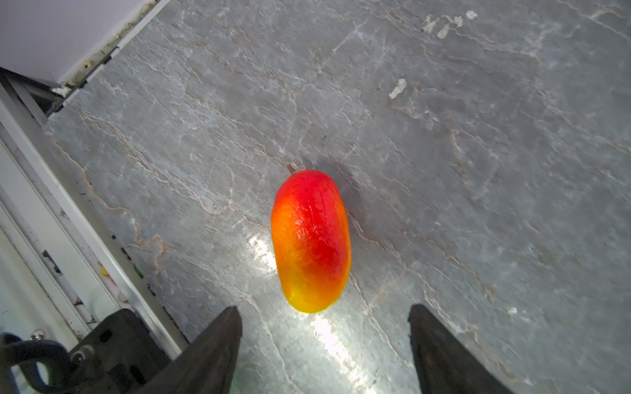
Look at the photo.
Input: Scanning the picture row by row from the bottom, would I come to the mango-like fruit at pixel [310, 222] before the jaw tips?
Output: no
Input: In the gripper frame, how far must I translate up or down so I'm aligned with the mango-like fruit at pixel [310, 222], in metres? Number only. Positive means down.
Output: -0.022
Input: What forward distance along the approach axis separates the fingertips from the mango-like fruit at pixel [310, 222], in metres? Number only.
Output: 0.038
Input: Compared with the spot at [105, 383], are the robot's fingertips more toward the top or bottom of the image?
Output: top
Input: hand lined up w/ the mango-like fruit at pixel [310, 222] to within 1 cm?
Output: no
